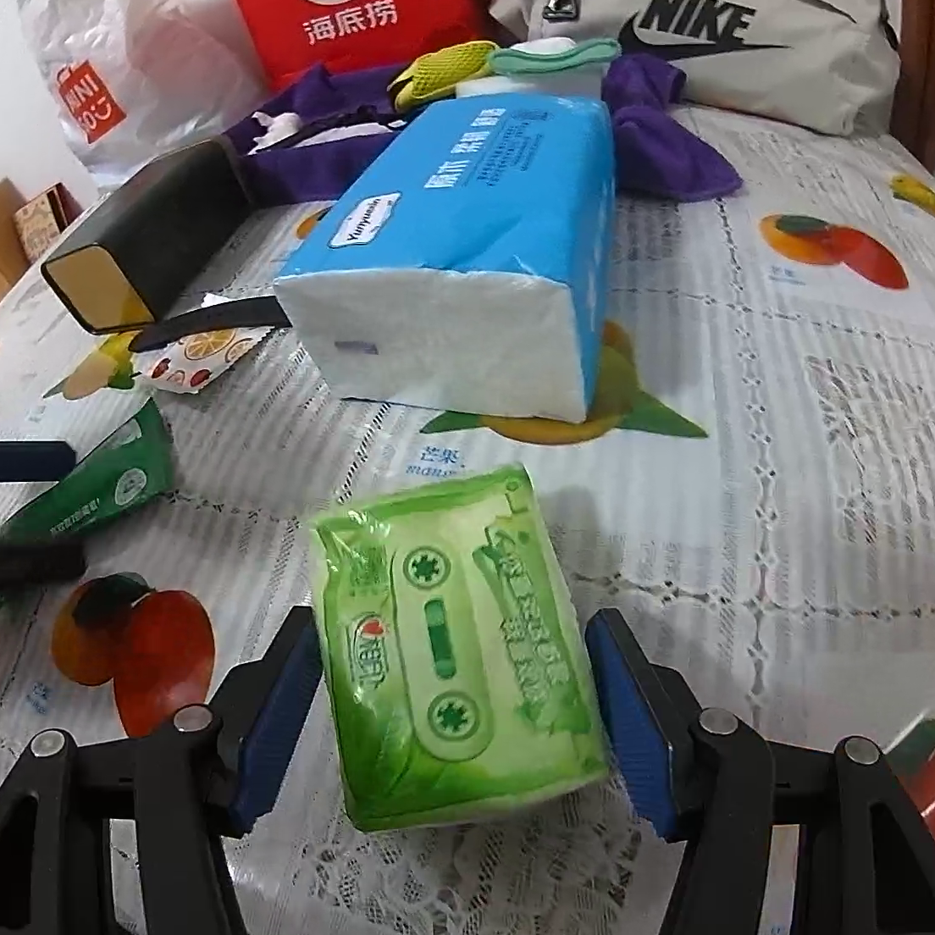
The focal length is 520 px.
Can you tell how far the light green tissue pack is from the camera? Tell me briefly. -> About 9.6 centimeters from the camera.
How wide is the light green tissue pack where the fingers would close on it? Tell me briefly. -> Just about 5.2 centimeters.
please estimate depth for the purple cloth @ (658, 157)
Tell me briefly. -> Approximately 20.4 centimeters.
